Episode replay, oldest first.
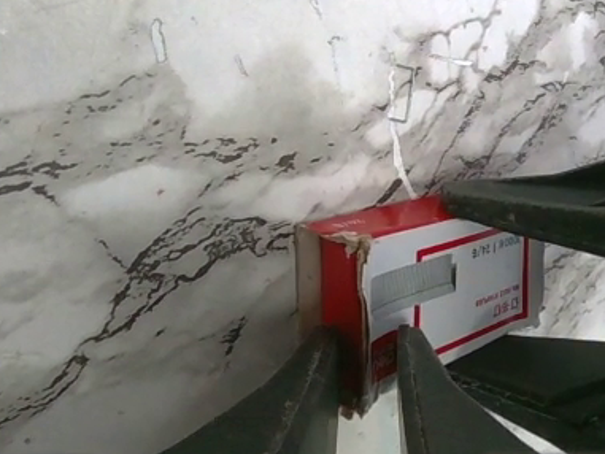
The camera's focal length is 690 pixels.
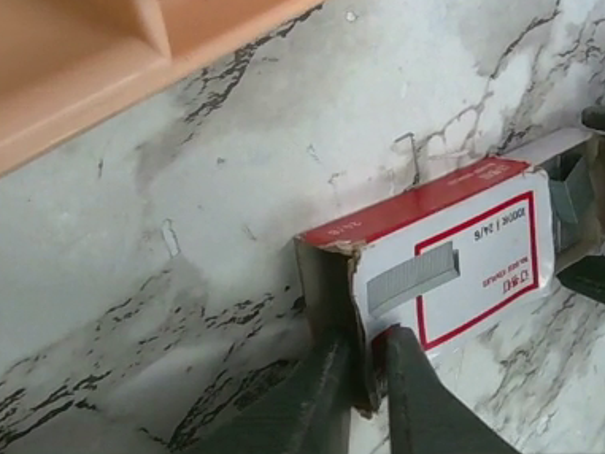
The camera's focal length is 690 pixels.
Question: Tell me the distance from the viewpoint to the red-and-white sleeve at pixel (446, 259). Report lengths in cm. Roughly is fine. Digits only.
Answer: 15

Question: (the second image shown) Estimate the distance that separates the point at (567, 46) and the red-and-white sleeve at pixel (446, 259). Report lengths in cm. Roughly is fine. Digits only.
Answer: 9

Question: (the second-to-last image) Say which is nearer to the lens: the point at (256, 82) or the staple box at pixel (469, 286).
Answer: point at (256, 82)

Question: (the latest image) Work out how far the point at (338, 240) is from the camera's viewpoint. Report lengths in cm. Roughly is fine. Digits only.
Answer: 14

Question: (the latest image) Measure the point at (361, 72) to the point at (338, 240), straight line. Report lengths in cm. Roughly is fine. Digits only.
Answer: 4

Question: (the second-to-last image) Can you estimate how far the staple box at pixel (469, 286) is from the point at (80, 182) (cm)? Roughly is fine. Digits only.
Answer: 9

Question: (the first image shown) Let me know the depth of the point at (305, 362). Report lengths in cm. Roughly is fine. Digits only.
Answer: 12

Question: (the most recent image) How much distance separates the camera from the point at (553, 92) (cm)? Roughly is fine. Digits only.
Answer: 20

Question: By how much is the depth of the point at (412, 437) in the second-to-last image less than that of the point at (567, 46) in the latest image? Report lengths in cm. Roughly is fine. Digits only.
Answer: 11

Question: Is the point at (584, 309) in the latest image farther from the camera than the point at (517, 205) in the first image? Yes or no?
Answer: yes

